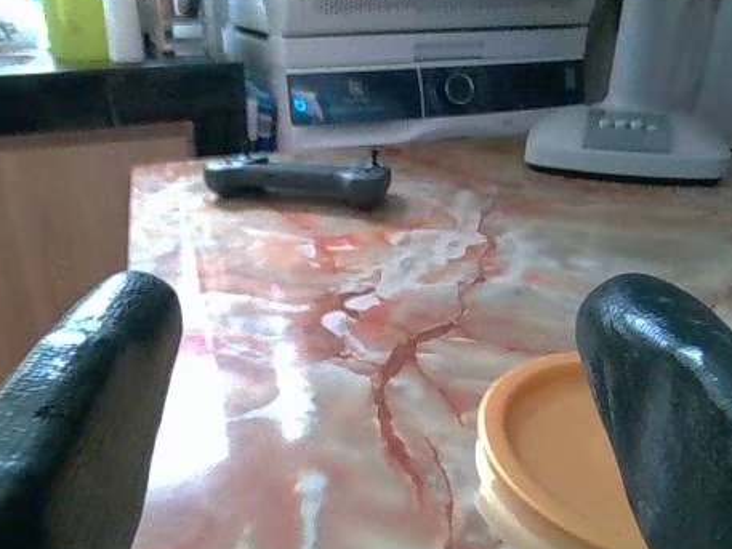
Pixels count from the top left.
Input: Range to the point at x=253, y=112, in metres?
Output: 1.070 m
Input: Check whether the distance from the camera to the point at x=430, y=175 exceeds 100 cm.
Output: No
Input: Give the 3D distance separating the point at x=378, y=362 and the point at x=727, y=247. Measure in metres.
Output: 0.356 m
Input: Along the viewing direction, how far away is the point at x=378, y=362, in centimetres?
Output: 39.4 cm
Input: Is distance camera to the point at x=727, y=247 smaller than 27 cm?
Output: No
